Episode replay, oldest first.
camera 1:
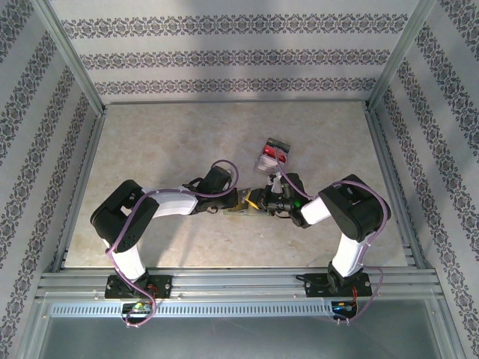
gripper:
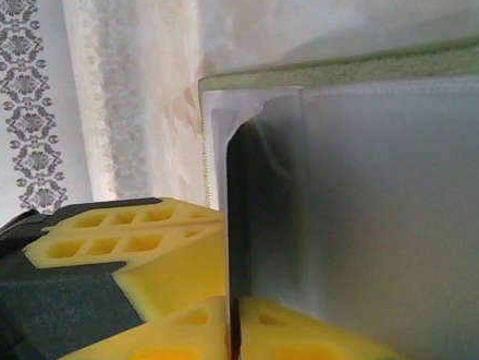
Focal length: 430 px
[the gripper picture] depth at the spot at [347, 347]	0.07 m
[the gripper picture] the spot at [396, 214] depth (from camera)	0.08 m
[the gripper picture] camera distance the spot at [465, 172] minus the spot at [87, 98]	-0.45 m
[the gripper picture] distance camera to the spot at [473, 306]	0.07 m
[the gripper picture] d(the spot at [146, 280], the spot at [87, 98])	0.45 m
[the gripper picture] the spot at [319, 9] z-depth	0.09 m
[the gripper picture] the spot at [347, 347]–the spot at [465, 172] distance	0.03 m
